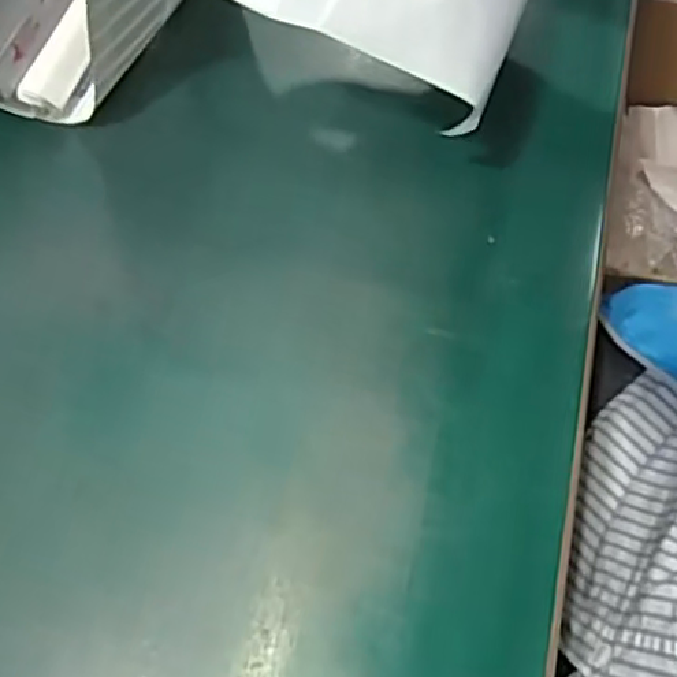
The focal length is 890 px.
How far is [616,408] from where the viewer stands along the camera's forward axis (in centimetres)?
49.6

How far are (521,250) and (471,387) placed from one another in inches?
2.38

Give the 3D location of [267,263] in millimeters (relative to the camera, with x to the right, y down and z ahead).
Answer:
(-28, -30, 349)

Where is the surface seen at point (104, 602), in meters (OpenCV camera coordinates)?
(-0.078, 0.087, 0.315)

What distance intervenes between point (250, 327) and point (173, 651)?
4.44 inches

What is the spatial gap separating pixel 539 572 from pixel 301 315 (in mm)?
124

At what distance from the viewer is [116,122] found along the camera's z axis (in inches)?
14.66

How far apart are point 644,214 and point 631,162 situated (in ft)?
0.374

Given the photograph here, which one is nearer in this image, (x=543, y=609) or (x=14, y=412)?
(x=543, y=609)

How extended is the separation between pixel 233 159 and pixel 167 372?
9.2 centimetres

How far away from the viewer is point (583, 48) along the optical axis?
1.236ft

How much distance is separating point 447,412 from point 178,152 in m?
0.153

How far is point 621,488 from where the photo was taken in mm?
490

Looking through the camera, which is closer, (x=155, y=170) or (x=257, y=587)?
(x=257, y=587)

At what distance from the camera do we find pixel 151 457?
0.330 meters

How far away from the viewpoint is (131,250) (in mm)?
353

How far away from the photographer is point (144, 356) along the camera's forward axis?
0.341 m

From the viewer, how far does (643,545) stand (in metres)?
0.436

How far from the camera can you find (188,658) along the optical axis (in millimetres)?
307

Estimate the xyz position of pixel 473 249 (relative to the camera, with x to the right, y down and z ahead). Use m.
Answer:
(0.054, -0.036, 0.350)

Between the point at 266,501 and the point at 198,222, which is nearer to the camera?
the point at 266,501
